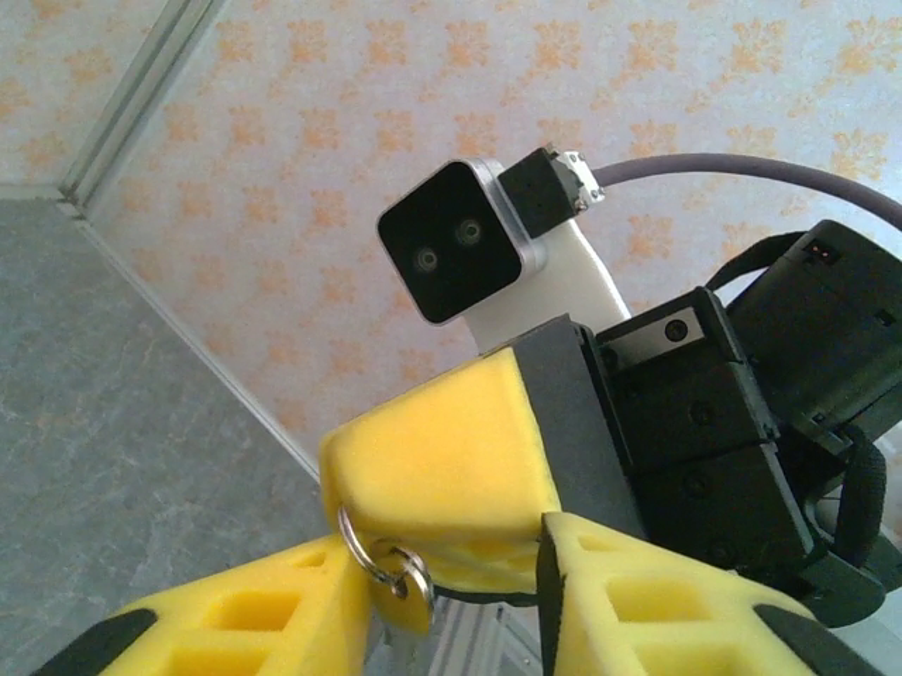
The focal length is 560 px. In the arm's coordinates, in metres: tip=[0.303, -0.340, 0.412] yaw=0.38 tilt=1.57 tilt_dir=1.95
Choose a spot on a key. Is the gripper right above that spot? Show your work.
Key: at (402, 575)
Going straight down, the gripper lands at: (451, 544)
Offset right in the picture ≈ -0.003 m
Offset up in the picture ≈ -0.003 m
Picture right, in the arm's axes = (cos(yaw), sin(yaw)) = (cos(0.38), sin(0.38)) = (0.929, 0.371)
Picture up, in the arm's axes = (-sin(yaw), cos(yaw)) = (-0.371, 0.929)
Move = offset right × picture right + offset up × picture up = -0.003 × (0.929, 0.371) + (-0.003) × (-0.371, 0.929) = (-0.002, -0.004) m
New position = tip + move = (0.303, -0.340) + (-0.002, -0.004) = (0.301, -0.344) m
Distance to move = √((-0.002)² + (-0.004)²) = 0.004 m
Lined up (within 0.02 m)? 0.004 < 0.02, so yes
